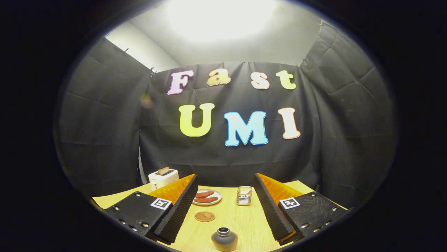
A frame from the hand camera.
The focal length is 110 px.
If you stretched a string from the surface at (153,72) straight to the white toaster at (163,178), how long would it be?
Options: 159.5 centimetres | 731.9 centimetres | 1567.9 centimetres | 341.6 centimetres

159.5 centimetres

How far back from the white toaster at (163,178) is the surface at (153,72) along the optical axis?
Options: 31.3 centimetres | 66.7 centimetres

66.7 centimetres

How much farther from the viewer is the surface at (271,49) than the surface at (252,142)?
Options: 84.4 centimetres | 46.8 centimetres

84.4 centimetres

The surface at (225,47) — depth?
Options: 186.5 centimetres | 323.3 centimetres

186.5 centimetres

Where along the depth axis is the surface at (243,180), counting from the camera?
Options: 77.9 centimetres | 41.8 centimetres | 145.4 centimetres

77.9 centimetres

